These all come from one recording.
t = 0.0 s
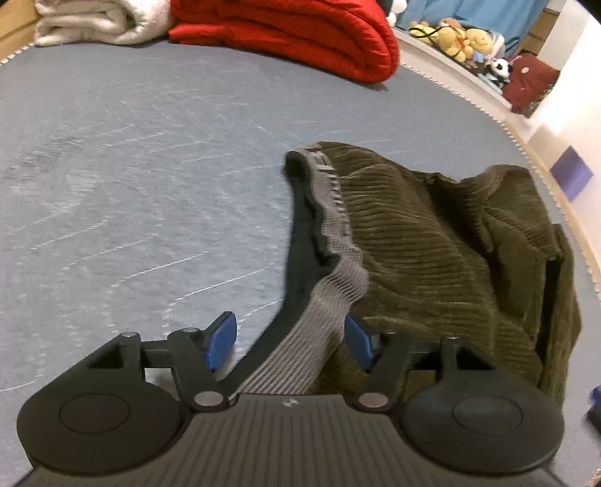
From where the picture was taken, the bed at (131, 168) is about 26 cm away.
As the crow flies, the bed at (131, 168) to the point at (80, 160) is 8 cm.
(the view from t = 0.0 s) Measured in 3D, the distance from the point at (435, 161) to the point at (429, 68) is 87 cm.
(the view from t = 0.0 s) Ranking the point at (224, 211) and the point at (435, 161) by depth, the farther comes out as the point at (435, 161).
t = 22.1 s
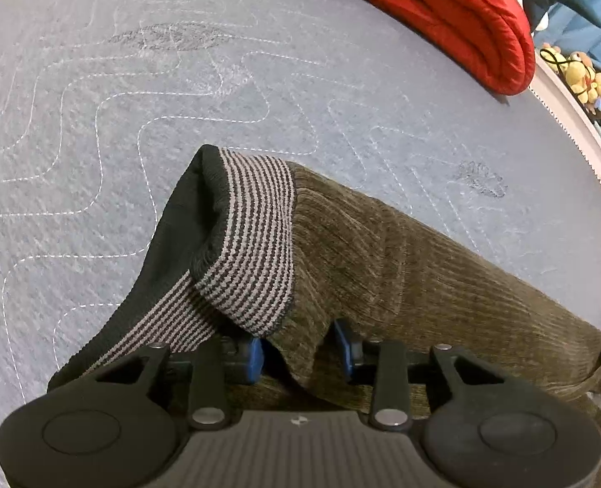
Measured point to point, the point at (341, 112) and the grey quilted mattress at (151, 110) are 20 cm apart.
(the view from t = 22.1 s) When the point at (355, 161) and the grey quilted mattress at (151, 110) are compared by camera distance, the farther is the point at (355, 161).
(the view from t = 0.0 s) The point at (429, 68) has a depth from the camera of 94 cm.
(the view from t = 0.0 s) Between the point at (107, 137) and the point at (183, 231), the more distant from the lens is the point at (107, 137).
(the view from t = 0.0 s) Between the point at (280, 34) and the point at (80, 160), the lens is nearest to the point at (80, 160).
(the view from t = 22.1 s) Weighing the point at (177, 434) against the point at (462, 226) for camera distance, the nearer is the point at (177, 434).
